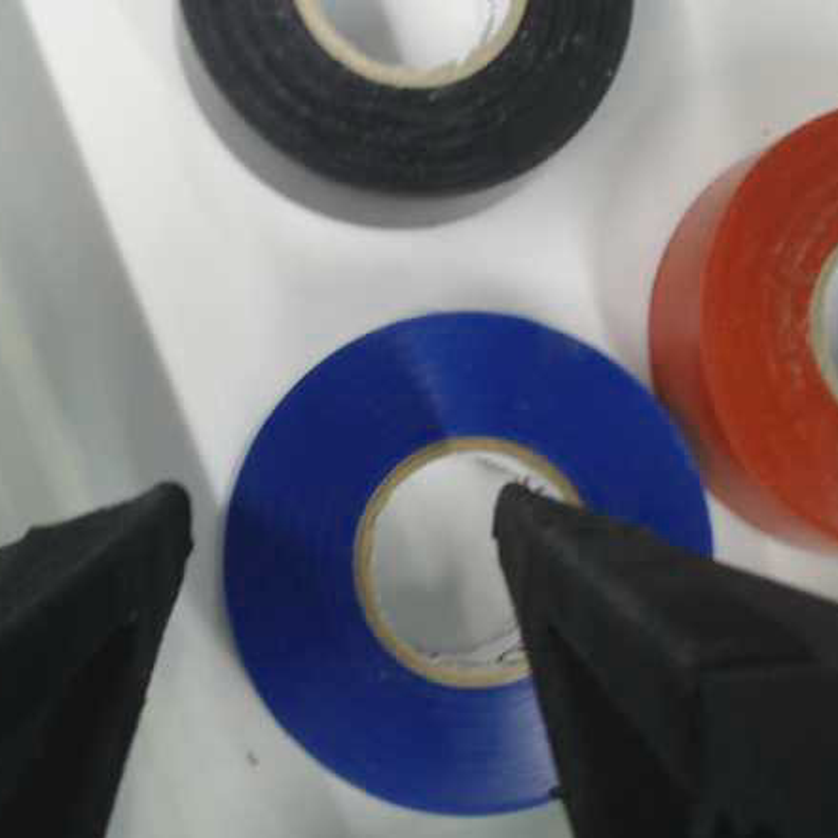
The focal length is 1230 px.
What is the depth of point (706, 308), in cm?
18.6
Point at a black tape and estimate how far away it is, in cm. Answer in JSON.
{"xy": [404, 114], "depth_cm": 18.0}
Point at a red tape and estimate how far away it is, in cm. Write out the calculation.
Location: (746, 342)
Opposite edges: (811, 124), (811, 545)
Span in pixels = 545 - 124 = 421 px
True span: about 6.5 cm
Depth = focal length * true span / span in pixels = 1230 * 6.5 / 421 = 19.0 cm
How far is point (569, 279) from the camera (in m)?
0.206
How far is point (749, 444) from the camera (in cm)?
18.6
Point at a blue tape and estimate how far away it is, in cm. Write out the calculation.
Location: (311, 571)
Opposite edges: (310, 755), (583, 343)
Span in pixels = sqrt((583 - 310)^2 + (755 - 343)^2) = 494 px
True span: about 7.6 cm
Depth = focal length * true span / span in pixels = 1230 * 7.6 / 494 = 18.9 cm
